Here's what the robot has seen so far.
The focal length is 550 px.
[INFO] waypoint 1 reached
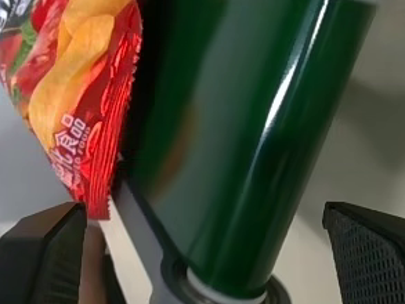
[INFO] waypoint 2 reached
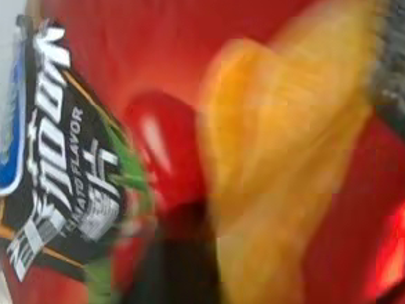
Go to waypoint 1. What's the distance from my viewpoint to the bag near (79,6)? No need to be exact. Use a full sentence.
The distance between the lens and the bag near (79,6) is 191 mm.
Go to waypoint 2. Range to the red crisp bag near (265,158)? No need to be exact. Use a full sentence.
The camera is separated from the red crisp bag near (265,158) by 76 mm.
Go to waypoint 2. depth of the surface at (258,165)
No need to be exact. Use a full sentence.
Seen from the camera, the surface at (258,165) lies at a depth of 76 mm.
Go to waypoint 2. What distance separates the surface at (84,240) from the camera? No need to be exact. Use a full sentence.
In camera coordinates, the surface at (84,240) has a depth of 121 mm.
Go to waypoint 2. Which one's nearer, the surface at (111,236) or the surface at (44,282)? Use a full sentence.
Between the surface at (111,236) and the surface at (44,282), the one that comes first in depth is the surface at (111,236).
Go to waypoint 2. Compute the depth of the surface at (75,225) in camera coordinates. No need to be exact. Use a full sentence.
Seen from the camera, the surface at (75,225) lies at a depth of 126 mm.
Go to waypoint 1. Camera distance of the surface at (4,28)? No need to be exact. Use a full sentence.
The depth of the surface at (4,28) is 265 mm.
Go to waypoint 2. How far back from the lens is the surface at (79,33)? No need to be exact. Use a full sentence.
In camera coordinates, the surface at (79,33) has a depth of 124 mm.
